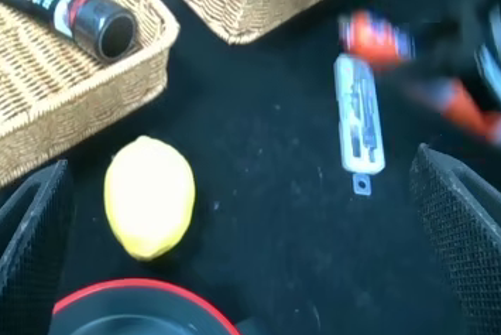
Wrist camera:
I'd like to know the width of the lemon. 6.1cm
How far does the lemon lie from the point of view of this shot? 30.7cm
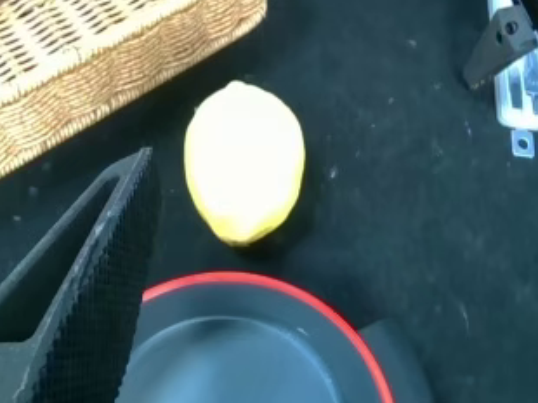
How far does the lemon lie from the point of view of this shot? 28.4cm
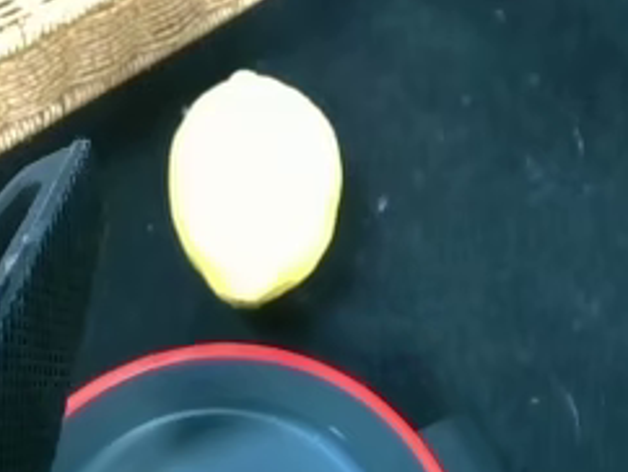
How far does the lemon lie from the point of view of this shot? 29.8cm
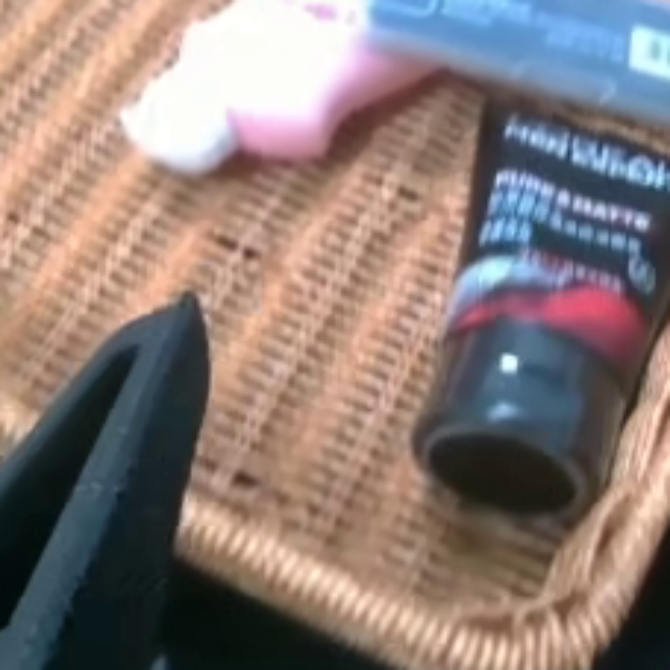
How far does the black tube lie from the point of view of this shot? 26.2cm
